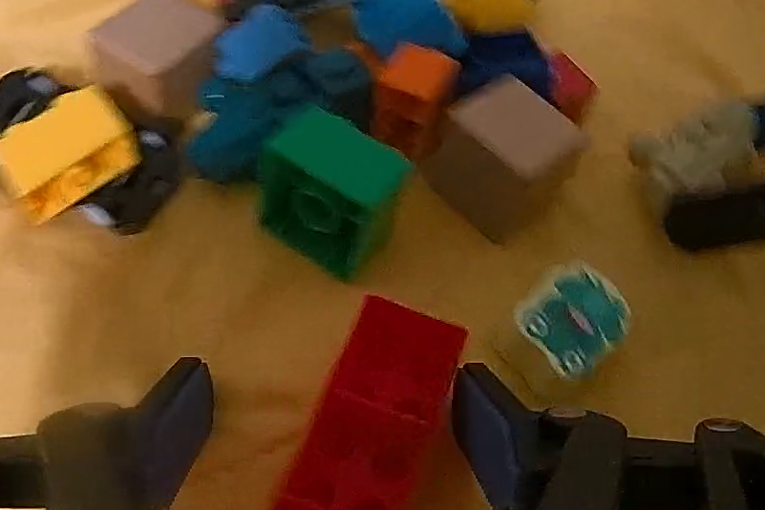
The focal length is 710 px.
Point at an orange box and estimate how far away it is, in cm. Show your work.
Pixel: (415, 85)
Edge pixels: (374, 89), (442, 111)
Apparent span = sqrt((442 - 374)**2 + (111 - 89)**2) = 71 px
Physical span ~ 2.0 cm
Depth = focal length * physical span / apparent span = 710 * 2.0 / 71 = 20.0 cm
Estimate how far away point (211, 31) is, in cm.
19.9
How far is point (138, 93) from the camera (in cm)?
19.5
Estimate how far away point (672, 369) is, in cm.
18.0
